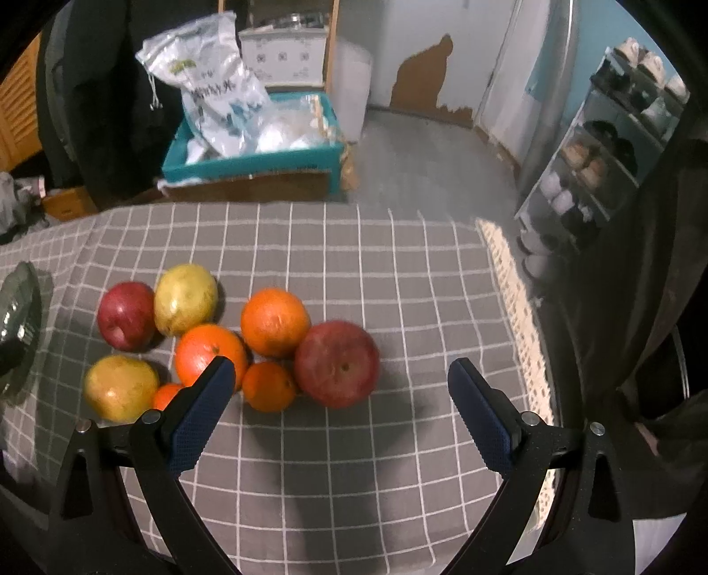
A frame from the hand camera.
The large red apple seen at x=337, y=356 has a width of 68 millimetres.
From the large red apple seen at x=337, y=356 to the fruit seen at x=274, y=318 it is 63 millimetres.
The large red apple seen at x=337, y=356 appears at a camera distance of 200 millimetres.
